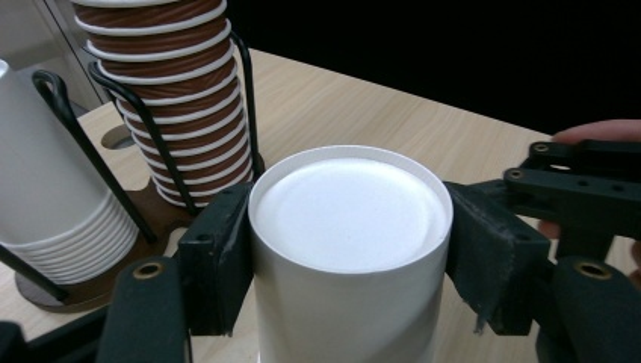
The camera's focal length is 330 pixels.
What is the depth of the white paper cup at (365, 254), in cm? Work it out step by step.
Actual size ≈ 4.8 cm
Endpoints: (254, 254), (445, 254)
Size in pixels = 445 − 254 = 191 px
Distance = focal length × actual size / size in pixels = 330 × 4.8 / 191 = 8.3 cm
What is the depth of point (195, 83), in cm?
20.6
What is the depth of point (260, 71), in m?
0.467
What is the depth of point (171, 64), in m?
0.192
